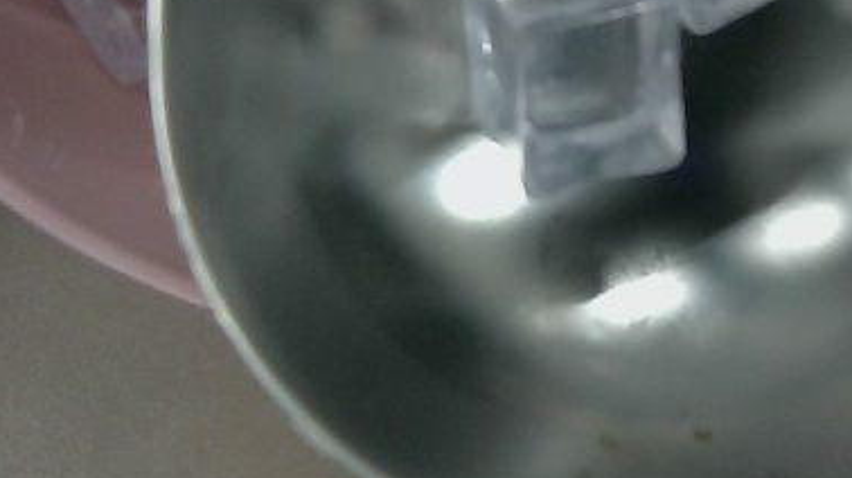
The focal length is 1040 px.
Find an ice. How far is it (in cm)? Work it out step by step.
Pixel: (571, 30)
Opposite edges: (472, 84), (676, 49)
Span in the image = sqrt((676 - 472)**2 + (84 - 49)**2) = 207 px
Physical span ~ 2.3 cm
Distance from the camera = focal length * physical span / span in the image = 1040 * 2.3 / 207 = 11.6 cm
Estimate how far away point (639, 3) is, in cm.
11.3
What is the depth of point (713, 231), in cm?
11.8
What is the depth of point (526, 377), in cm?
11.2
